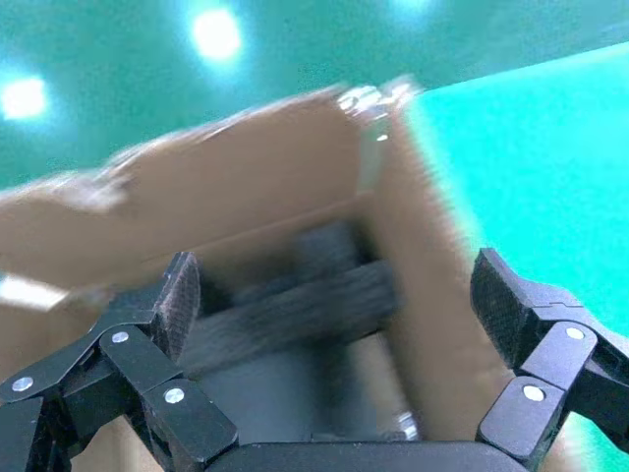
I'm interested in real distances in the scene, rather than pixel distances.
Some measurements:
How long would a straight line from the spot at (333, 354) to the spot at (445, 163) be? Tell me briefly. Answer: approx 200 mm
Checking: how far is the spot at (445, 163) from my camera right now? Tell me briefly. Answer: Around 395 mm.
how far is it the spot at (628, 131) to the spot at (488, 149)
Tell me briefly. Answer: Estimated: 124 mm.
